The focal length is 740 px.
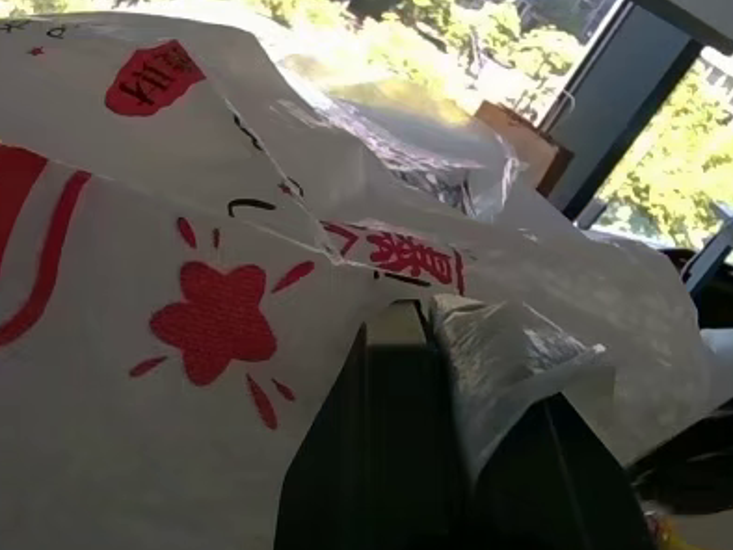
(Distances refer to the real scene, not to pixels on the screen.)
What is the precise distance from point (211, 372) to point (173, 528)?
0.073ft

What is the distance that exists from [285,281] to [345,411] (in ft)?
0.146

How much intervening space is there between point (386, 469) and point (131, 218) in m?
0.068

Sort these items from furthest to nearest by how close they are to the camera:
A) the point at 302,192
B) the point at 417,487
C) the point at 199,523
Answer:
the point at 302,192
the point at 199,523
the point at 417,487

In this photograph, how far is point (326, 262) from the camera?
113 mm

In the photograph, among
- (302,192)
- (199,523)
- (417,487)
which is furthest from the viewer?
(302,192)

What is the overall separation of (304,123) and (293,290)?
6.1 centimetres

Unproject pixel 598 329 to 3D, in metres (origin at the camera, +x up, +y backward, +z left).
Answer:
(-0.011, -0.142, -0.045)

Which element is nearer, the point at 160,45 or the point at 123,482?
the point at 123,482

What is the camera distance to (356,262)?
116 millimetres

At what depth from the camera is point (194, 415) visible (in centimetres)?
10.1

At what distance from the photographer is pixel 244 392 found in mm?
103

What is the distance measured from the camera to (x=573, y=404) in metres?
0.075

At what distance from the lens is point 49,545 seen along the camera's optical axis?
88 millimetres

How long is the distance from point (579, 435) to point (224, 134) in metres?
0.102

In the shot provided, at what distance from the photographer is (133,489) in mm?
94

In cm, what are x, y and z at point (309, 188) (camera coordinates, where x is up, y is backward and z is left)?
(1.7, -14.8, 1.1)

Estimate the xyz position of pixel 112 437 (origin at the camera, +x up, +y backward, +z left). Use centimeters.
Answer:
(-2.2, -9.9, 3.4)

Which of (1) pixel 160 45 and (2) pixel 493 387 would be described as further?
(1) pixel 160 45

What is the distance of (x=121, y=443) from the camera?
9.8cm

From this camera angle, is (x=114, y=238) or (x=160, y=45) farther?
(x=160, y=45)

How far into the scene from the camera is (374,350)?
0.249 ft

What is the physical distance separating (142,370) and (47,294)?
0.060ft
